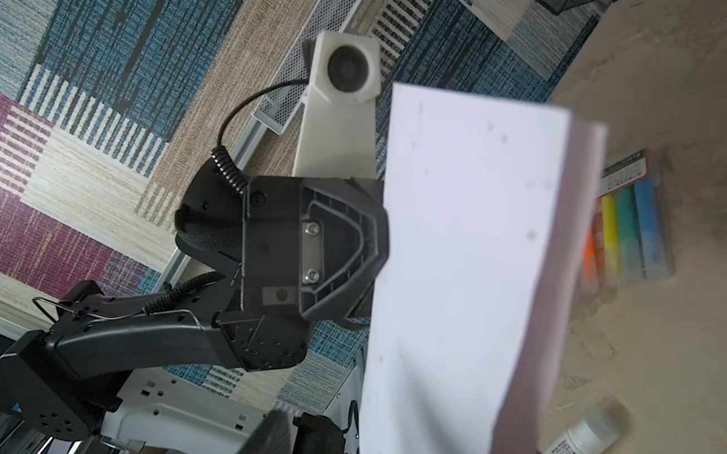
[request] What is the distance between the point at 189,170 and the highlighters seen at 627,229, measured point to point?
[A] 25.6 in [B] 16.7 in [C] 7.1 in [D] 10.8 in
[reply] [A] 25.6 in
[request] Which of these is closer to the viewer: the highlighters seen at 627,229 or the point at 189,170?
[A] the highlighters seen at 627,229 [B] the point at 189,170
[reply] [A] the highlighters seen at 627,229
[request] please estimate depth for the point at 620,71
[A] 19.2 in [B] 40.7 in
[reply] [A] 19.2 in
[request] How long would a straight line from the point at 62,239 to the point at 247,151 be?
[A] 14.0 in [B] 25.0 in [C] 7.8 in [D] 4.4 in
[reply] [A] 14.0 in
[request] Which object lies further away from the lens, the point at 62,239 or the point at 300,380?
[A] the point at 62,239 [B] the point at 300,380
[reply] [B] the point at 300,380
[request] What is the distance between the camera and the point at 115,223?
[A] 16.9 in [B] 27.2 in
[reply] [B] 27.2 in
[request] Not the pixel distance, the real one: how far is the point at 115,223 from the point at 300,380?
[A] 17.8 in [B] 9.3 in
[reply] [A] 17.8 in
[request] What's the distance to the point at 326,27 from the camera position?
[A] 23.1 in [B] 12.6 in [C] 6.9 in
[reply] [A] 23.1 in
